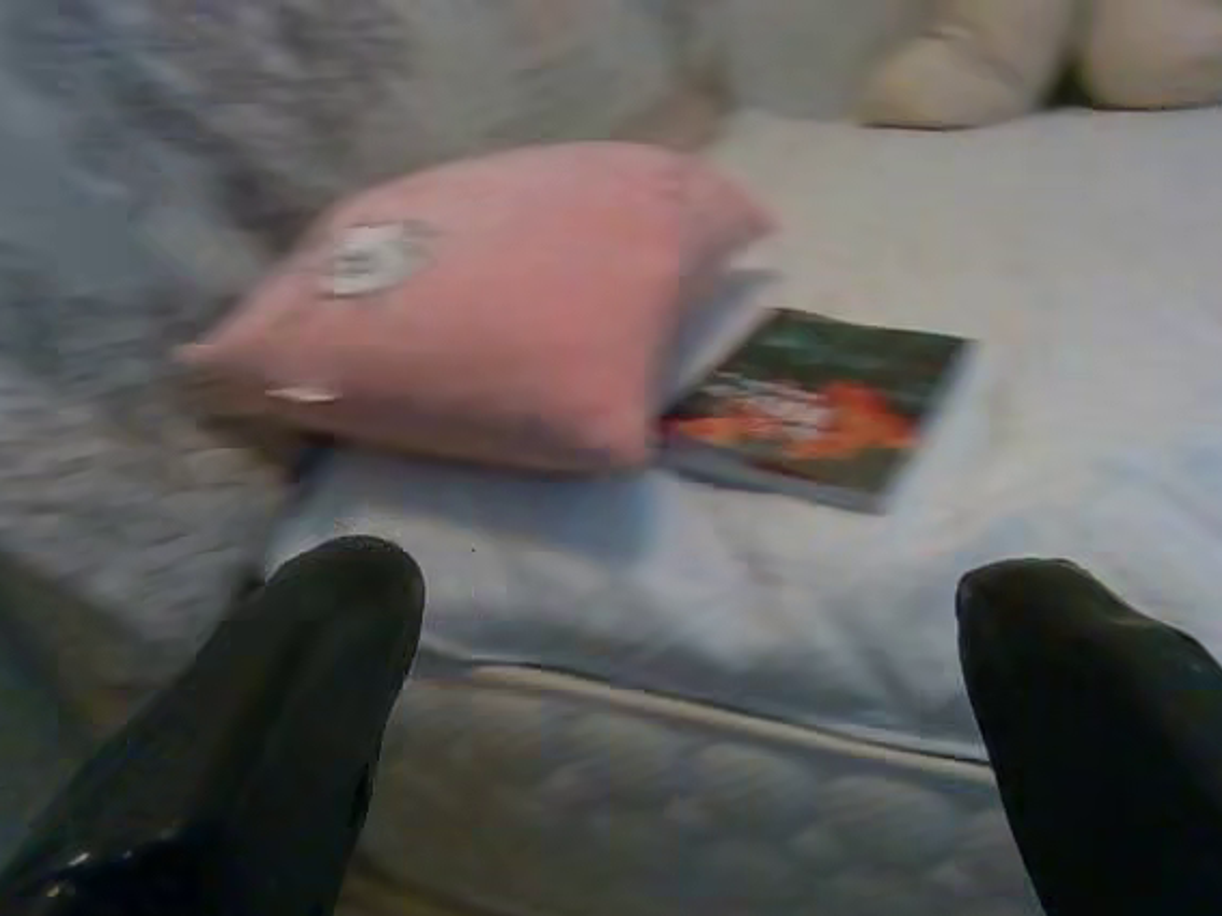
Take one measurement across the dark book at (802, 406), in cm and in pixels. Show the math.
Actual size ≈ 14.5 cm
Opposite edges: (688, 387), (932, 428)
Size in the image = √((932 − 688)² + (428 − 387)²) = 247 px
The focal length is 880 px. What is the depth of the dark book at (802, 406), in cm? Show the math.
Depth = focal length × actual size ÷ size in the image = 880 × 14.5 ÷ 247 = 51.7 cm
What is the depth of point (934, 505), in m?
0.442
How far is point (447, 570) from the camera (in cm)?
48.7
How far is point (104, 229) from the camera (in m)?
0.492
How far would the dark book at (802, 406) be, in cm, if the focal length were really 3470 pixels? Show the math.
Depth = focal length × actual size ÷ size in the image = 3470 × 14.5 ÷ 247 = 203.7 cm
